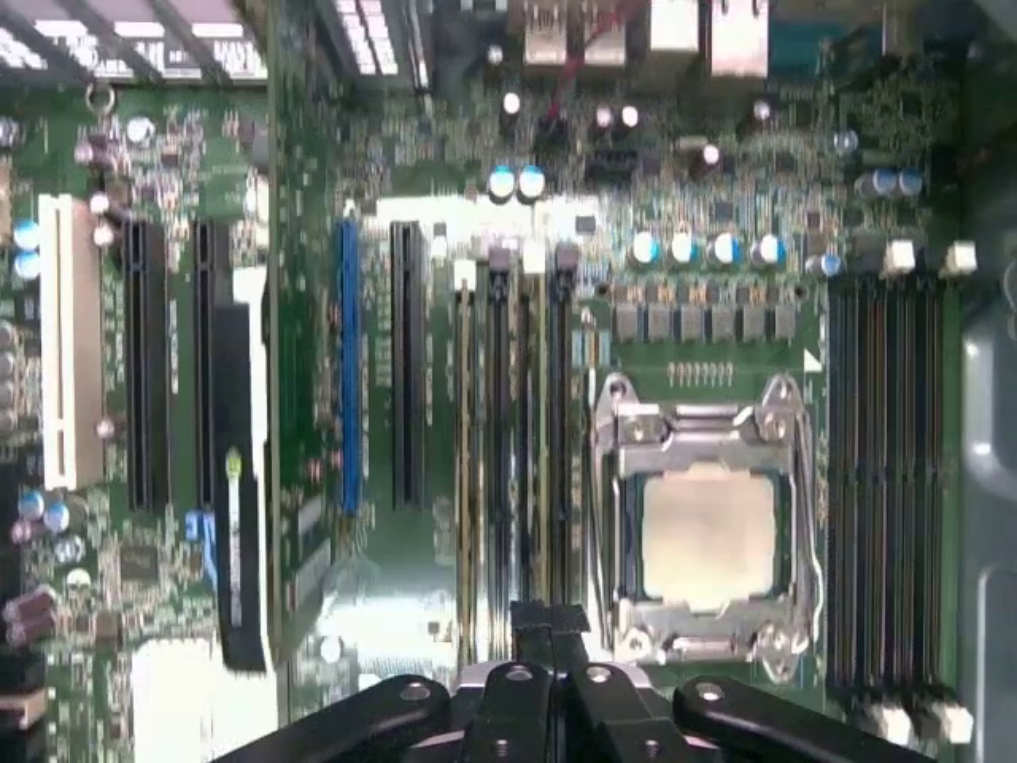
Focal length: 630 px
Input: How wide does the silver square processor socket measure?
Options: 4 centimeters | 3 centimeters
Output: 4 centimeters
